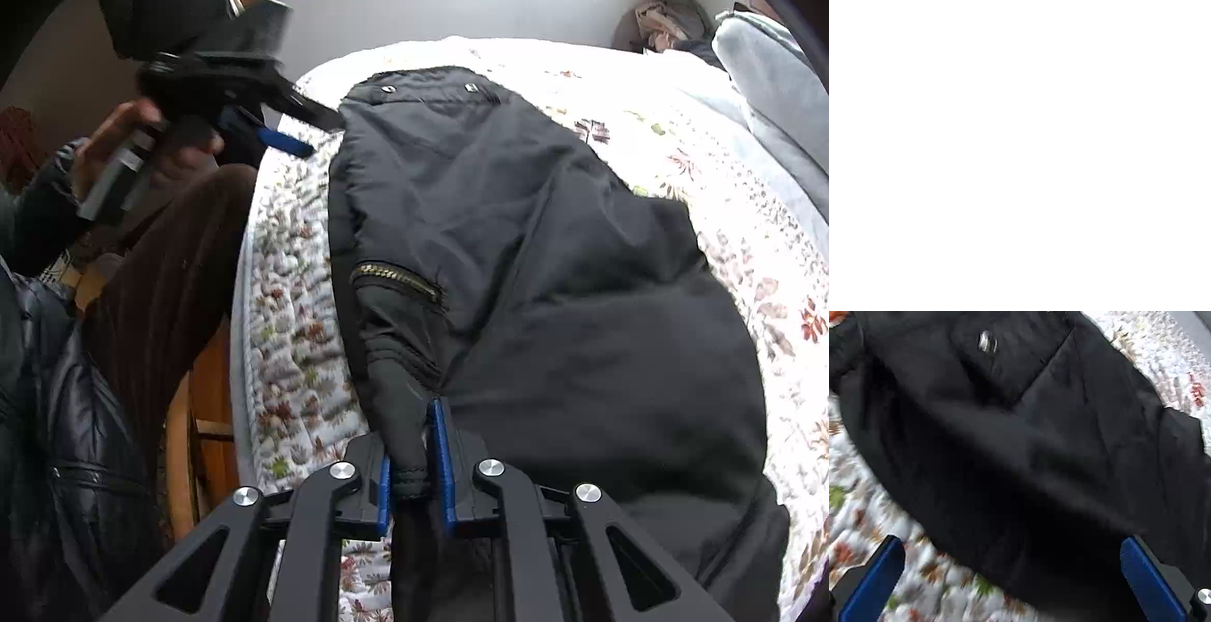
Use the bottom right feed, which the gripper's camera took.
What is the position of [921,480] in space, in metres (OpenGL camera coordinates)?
(-0.051, -0.007, -0.140)

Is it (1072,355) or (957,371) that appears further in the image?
(1072,355)

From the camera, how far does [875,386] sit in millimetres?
134

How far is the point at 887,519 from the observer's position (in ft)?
0.45

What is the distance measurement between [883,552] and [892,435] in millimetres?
69

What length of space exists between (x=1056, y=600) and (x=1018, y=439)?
110 mm

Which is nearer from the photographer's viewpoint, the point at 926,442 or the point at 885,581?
the point at 885,581

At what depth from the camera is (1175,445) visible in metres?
0.23

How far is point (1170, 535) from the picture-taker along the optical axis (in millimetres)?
215

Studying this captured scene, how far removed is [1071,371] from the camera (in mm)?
187

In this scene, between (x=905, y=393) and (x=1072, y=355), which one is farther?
(x=1072, y=355)

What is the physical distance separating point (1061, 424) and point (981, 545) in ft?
0.29

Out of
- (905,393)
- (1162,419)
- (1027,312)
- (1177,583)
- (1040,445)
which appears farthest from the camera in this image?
(1162,419)

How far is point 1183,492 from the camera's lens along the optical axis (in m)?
0.23

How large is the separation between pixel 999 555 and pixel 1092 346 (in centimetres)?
16.9

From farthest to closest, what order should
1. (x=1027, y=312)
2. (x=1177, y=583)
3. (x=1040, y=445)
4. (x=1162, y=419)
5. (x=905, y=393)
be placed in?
(x=1162, y=419) > (x=1027, y=312) > (x=1040, y=445) > (x=905, y=393) > (x=1177, y=583)

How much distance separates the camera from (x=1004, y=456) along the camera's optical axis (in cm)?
14.5

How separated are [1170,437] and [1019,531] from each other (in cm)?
16.9

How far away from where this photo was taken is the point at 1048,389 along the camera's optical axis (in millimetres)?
174

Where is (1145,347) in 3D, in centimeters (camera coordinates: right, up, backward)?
(21.9, 20.6, -42.0)

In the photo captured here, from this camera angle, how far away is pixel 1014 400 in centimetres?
16.0

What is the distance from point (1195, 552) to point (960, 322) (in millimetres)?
287

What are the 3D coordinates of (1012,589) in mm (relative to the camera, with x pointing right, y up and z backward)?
(-5, -75, -159)
